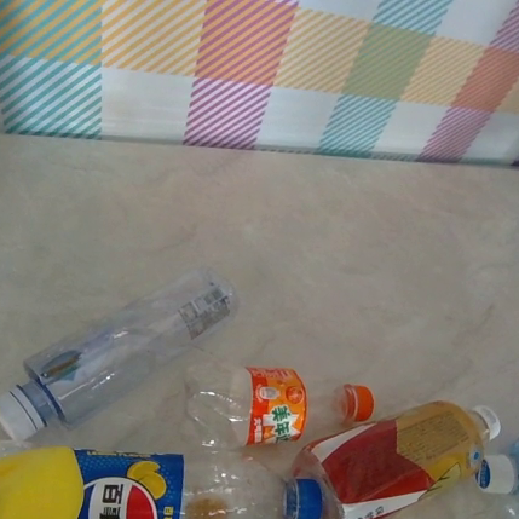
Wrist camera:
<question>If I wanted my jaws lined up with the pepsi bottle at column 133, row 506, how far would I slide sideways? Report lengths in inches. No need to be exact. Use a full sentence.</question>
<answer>In the left-right direction, the pepsi bottle at column 133, row 506 is displaced from the claw by 4 in to the left.</answer>
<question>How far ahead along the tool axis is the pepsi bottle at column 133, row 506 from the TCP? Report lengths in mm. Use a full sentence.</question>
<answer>Counting only the direction the gripper points, the pepsi bottle at column 133, row 506 is ahead of the jaw tips by 119 mm.</answer>
